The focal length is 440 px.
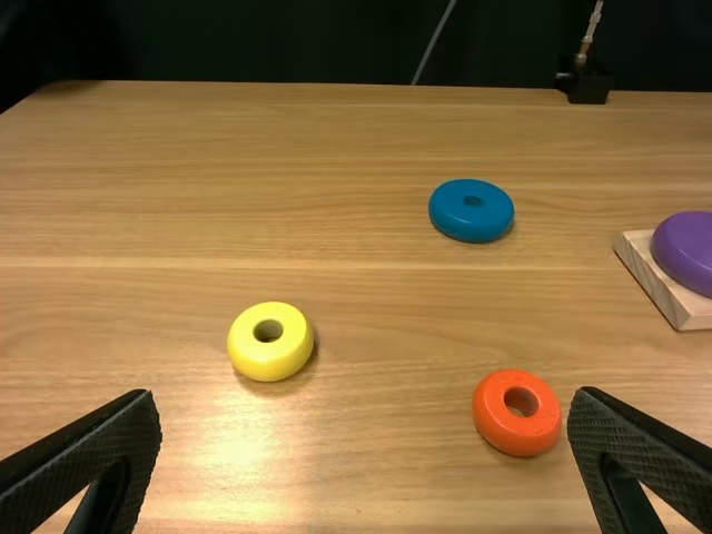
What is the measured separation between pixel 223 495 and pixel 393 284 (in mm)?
162

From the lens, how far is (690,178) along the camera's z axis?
0.41 metres

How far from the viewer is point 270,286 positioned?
11.64 inches

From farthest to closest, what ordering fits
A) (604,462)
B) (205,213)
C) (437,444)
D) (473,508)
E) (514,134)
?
(514,134)
(205,213)
(437,444)
(473,508)
(604,462)

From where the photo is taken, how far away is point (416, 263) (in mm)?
316

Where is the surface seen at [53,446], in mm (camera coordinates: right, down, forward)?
(-45, 27, 64)

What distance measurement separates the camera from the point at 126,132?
45.7cm

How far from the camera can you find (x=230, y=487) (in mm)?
199

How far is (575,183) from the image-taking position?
1.317 feet

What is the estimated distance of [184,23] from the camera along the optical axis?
53.9cm

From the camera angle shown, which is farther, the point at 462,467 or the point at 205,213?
the point at 205,213

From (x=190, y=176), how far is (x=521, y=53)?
1.546ft

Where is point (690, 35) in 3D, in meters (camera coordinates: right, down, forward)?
(0.476, -0.332, 0.623)

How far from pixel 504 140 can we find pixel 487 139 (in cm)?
1.8

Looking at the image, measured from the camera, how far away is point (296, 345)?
23.6 cm

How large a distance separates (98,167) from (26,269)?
0.14m

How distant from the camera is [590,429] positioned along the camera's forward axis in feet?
0.24

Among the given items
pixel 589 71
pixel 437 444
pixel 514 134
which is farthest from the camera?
pixel 589 71

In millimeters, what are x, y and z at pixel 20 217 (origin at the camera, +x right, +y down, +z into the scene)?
(-274, -38, 348)

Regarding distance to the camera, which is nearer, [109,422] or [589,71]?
[109,422]

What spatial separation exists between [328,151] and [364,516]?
334mm

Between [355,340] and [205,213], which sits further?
[205,213]

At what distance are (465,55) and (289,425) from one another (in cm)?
55.0
